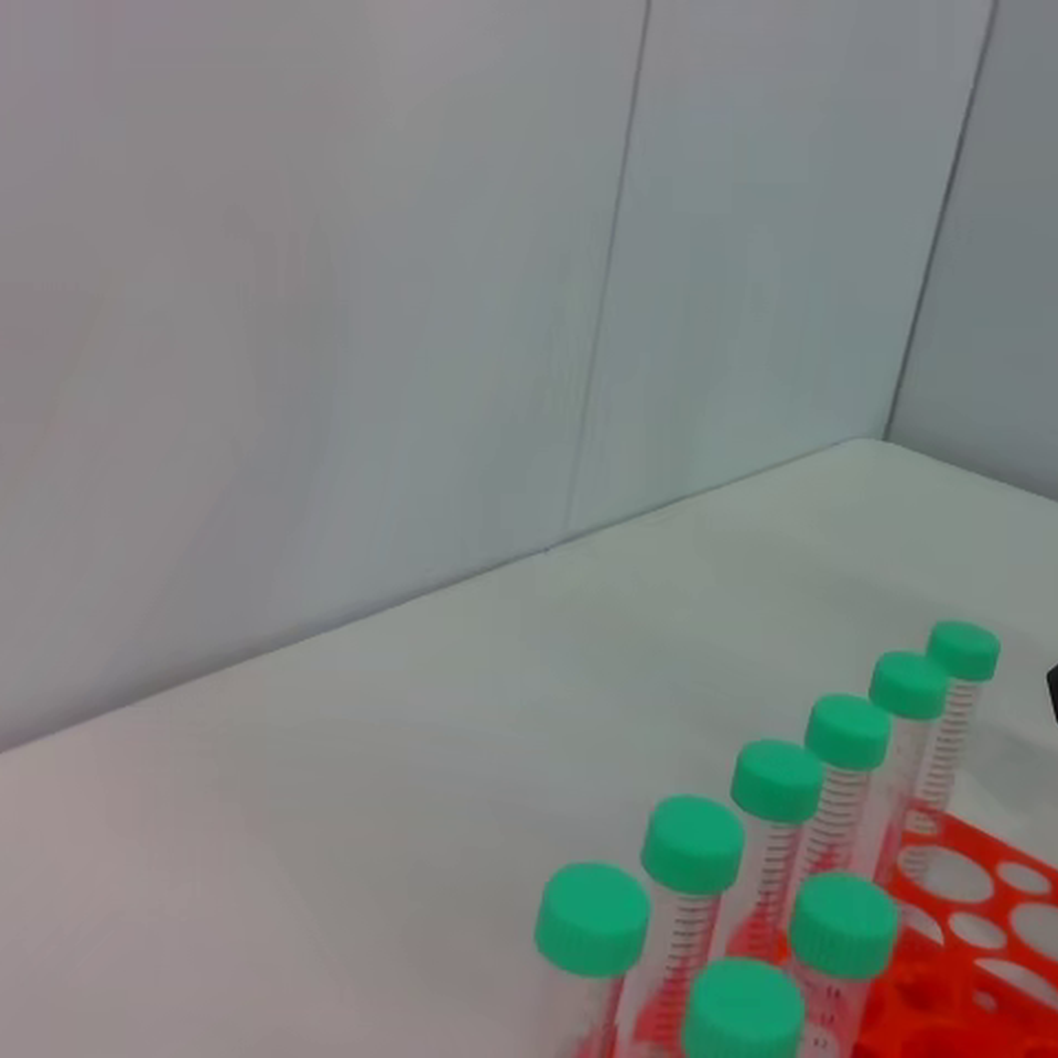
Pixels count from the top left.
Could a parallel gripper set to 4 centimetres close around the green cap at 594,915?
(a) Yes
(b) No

a

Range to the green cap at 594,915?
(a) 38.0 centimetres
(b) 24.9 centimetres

b

